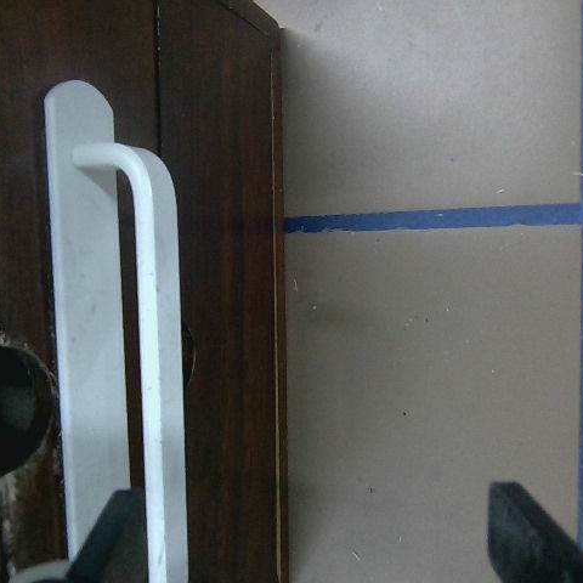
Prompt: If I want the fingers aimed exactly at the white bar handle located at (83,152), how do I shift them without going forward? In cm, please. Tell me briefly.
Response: That's 7.2 cm left and 10.1 cm up.

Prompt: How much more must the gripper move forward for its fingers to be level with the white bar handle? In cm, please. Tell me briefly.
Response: 2.8 cm in the pointing direction.

